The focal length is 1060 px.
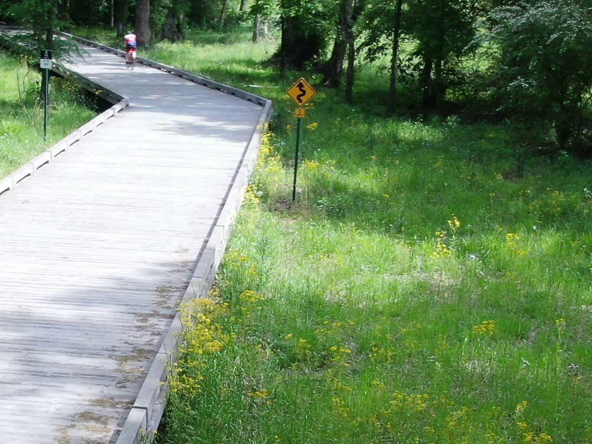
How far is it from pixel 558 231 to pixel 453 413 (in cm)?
868

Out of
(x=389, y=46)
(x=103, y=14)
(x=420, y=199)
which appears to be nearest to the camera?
(x=420, y=199)

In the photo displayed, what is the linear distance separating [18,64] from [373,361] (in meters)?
28.6

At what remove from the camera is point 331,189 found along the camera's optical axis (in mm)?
19379

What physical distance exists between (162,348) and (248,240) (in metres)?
5.33

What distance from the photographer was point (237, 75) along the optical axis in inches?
1472

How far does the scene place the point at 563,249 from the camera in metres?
16.5

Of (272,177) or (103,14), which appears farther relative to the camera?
(103,14)

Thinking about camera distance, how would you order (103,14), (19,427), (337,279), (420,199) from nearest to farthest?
1. (19,427)
2. (337,279)
3. (420,199)
4. (103,14)

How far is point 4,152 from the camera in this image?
65.0 feet

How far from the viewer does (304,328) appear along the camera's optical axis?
11.9 meters

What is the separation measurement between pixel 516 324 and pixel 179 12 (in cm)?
4571

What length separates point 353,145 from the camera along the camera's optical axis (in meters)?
24.1

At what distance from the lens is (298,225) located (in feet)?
54.5

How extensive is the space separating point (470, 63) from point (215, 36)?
30.2 meters

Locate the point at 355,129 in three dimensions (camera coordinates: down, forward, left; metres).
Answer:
(-2.15, 26.07, -1.32)

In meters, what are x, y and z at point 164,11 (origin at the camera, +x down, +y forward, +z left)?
(-10.32, 52.76, 6.52)

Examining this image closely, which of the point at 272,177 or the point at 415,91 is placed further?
the point at 415,91

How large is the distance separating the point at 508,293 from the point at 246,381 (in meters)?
5.21

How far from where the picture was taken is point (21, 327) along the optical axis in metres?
10.4

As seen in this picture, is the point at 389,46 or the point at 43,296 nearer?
the point at 43,296

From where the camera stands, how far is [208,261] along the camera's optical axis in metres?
12.8

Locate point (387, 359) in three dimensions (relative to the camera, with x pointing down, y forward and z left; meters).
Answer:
(1.42, 11.18, -0.91)
